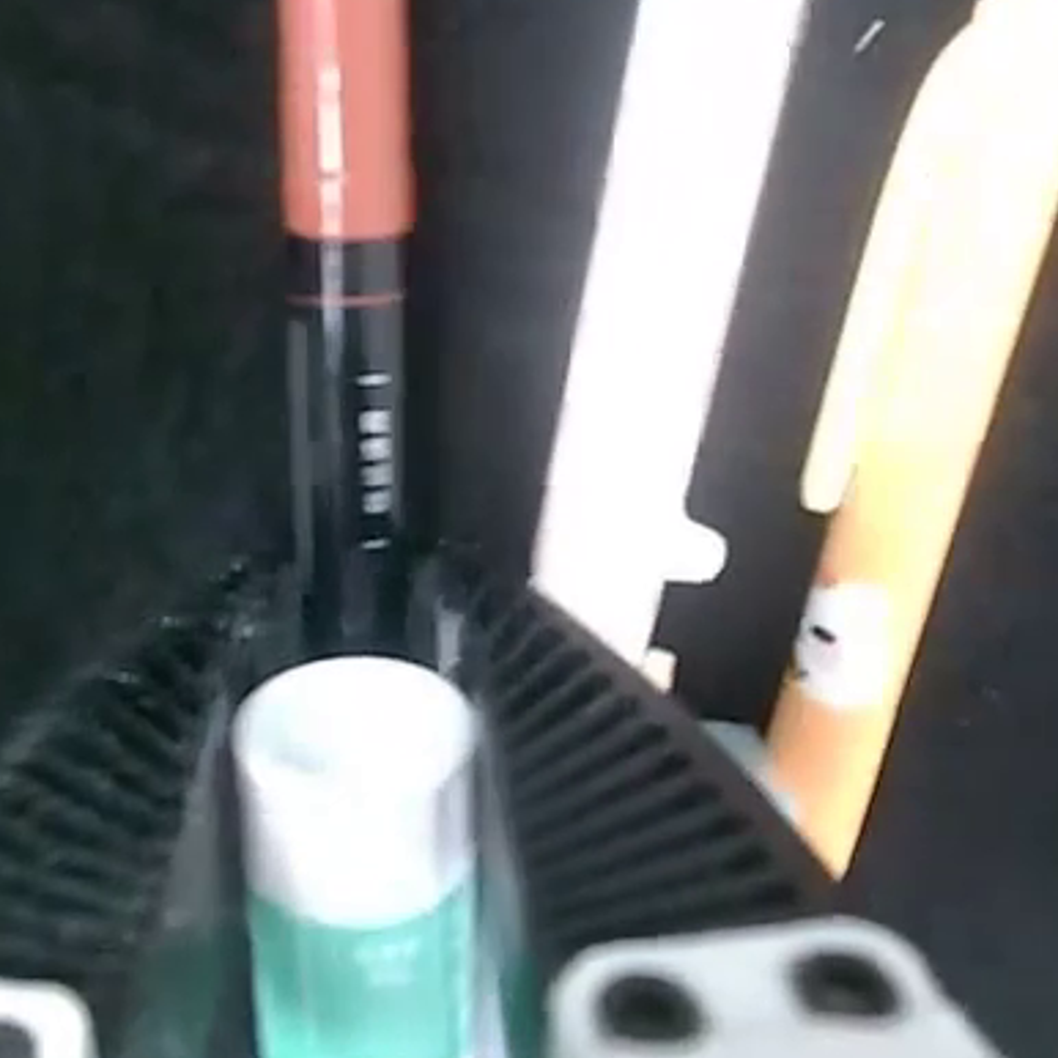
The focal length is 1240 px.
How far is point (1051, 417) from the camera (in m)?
0.13
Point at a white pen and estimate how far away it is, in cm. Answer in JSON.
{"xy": [686, 195], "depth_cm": 11.6}
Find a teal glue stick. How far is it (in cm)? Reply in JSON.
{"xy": [354, 881], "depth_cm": 10.4}
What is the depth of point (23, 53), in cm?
11.1
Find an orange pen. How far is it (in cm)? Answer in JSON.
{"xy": [946, 305], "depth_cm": 12.0}
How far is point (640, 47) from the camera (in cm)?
11.2
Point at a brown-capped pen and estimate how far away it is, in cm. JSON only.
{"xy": [346, 195], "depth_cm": 10.2}
